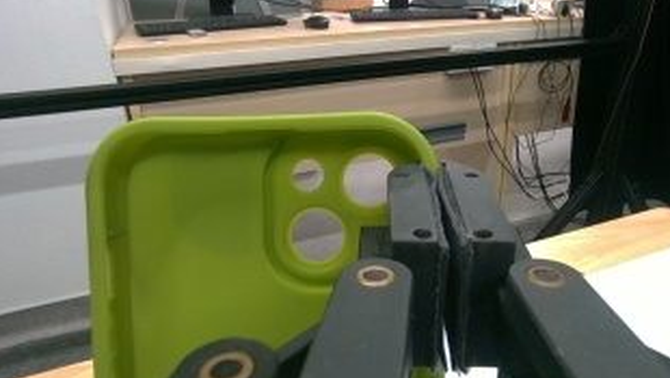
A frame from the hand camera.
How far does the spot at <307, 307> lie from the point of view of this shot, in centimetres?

13 cm

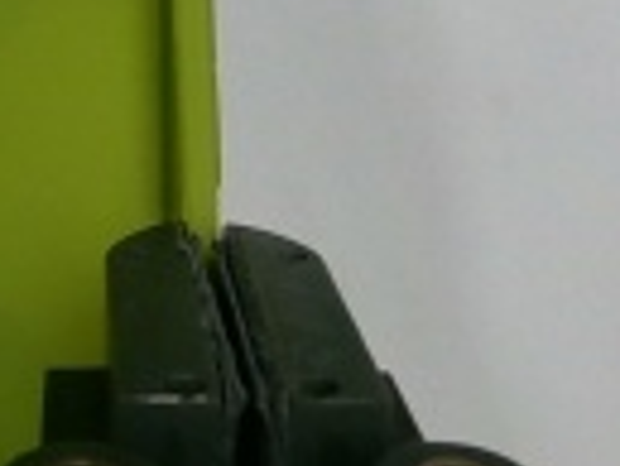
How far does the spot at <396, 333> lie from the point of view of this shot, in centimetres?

26 cm

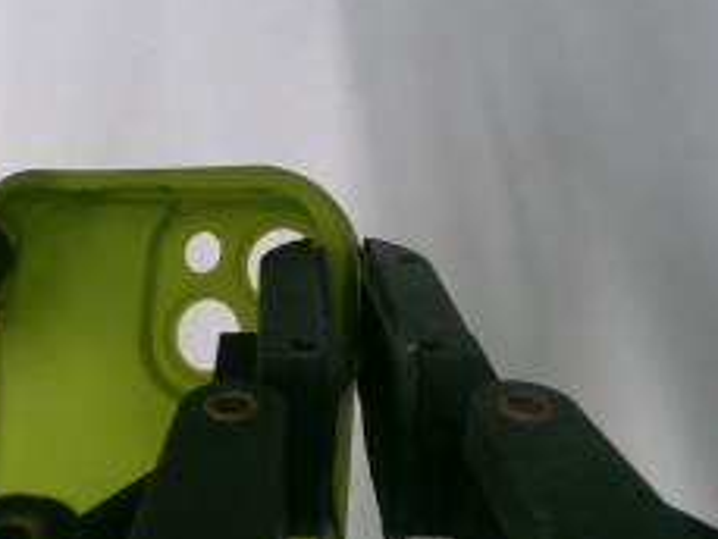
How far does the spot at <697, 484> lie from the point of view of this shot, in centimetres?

18 cm

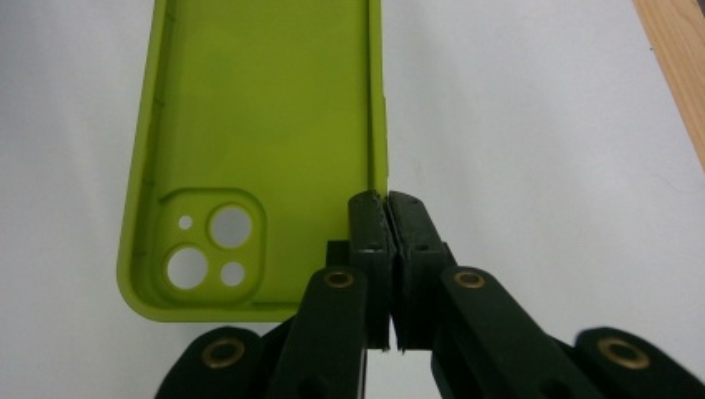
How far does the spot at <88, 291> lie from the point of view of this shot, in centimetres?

19 cm

